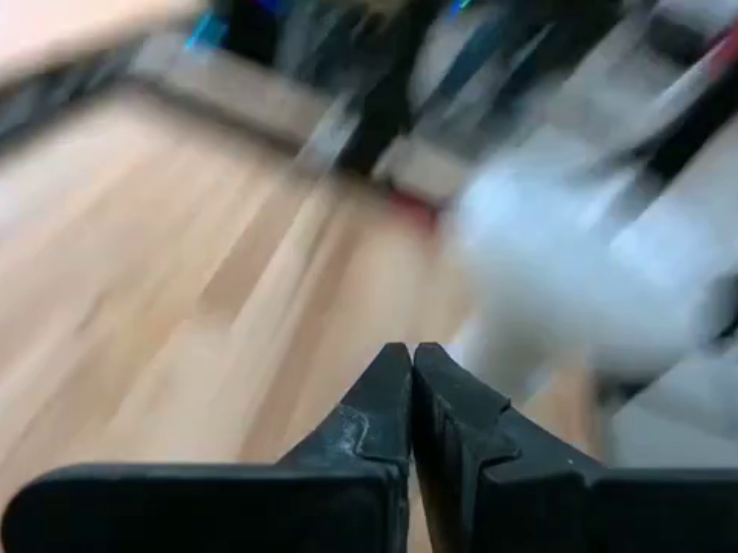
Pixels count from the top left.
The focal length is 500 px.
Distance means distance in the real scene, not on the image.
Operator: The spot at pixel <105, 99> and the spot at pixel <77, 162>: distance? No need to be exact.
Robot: I get 6 in.
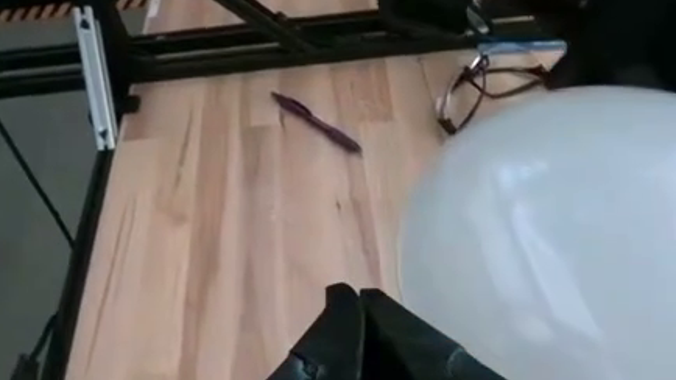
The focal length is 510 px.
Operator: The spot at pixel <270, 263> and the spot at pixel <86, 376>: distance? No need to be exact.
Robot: I get 7 in.
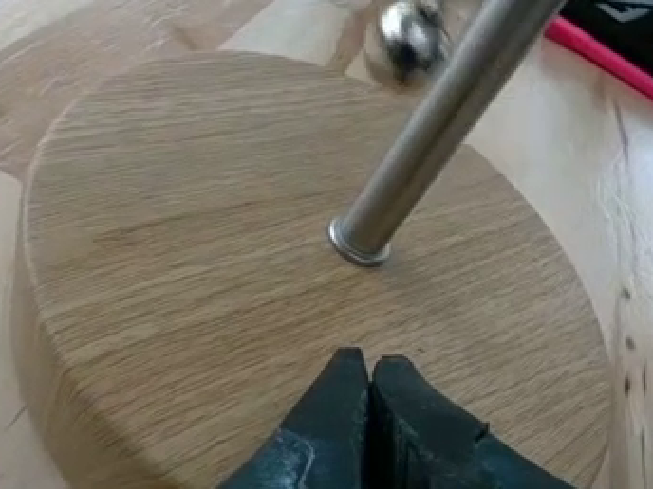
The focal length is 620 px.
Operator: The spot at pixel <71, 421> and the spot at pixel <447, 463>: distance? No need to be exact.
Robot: I get 2 in.
